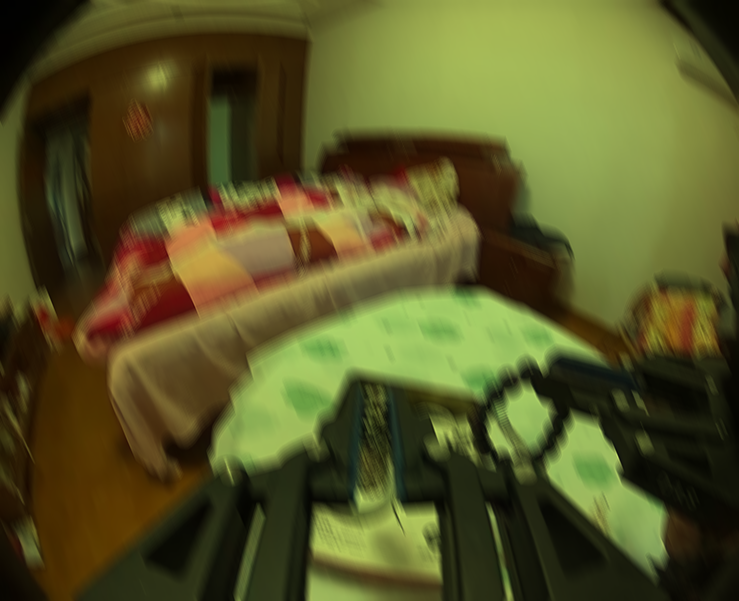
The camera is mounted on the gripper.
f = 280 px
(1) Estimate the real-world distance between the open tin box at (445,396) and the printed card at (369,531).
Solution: 0.16 meters
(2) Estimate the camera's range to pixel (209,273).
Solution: 0.74 meters
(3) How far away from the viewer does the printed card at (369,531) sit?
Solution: 0.19 meters
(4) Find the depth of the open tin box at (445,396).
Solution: 0.30 meters
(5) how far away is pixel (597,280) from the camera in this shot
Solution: 1.44 meters
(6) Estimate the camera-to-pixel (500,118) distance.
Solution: 1.48 meters
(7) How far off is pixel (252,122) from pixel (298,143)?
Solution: 0.70 meters
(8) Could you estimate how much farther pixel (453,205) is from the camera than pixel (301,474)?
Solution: 1.61 meters
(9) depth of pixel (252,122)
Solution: 2.48 meters
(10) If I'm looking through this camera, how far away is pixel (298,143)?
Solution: 3.03 meters
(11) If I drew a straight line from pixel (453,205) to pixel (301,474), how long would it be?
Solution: 1.86 meters
